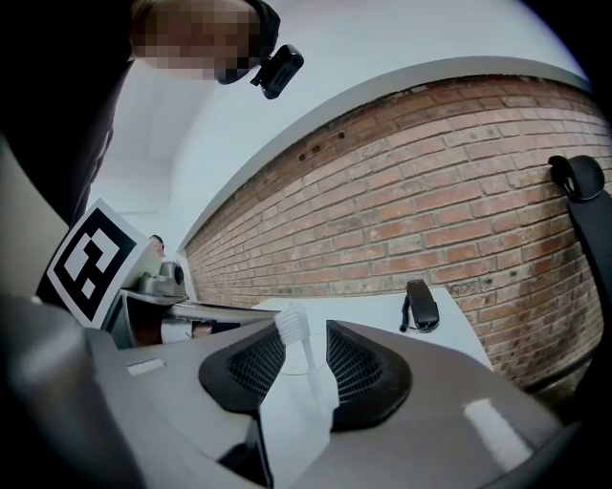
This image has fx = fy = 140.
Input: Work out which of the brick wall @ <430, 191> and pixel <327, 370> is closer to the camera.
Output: Pixel <327, 370>
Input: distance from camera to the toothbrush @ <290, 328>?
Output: About 9.4 centimeters
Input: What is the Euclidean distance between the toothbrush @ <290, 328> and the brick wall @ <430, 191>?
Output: About 50.5 centimeters
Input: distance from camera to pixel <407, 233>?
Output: About 39.2 centimeters
